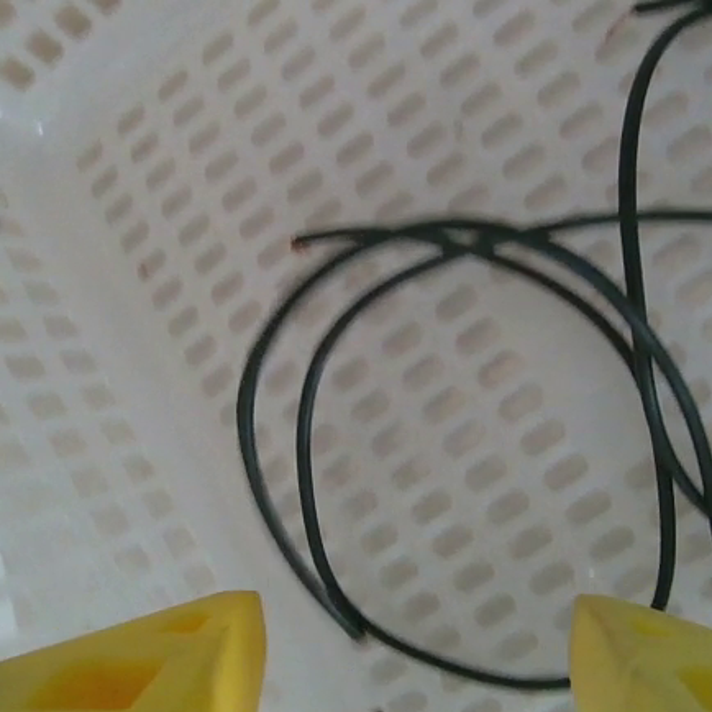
Query: Is the white basket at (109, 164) on the gripper's line, within 5 cm? Write 1 for yes and 0 for no.
Result: 0
Query: How far forward is the white basket, measured from the fingertips along where the gripper points (cm)?
Result: around 11.8 cm
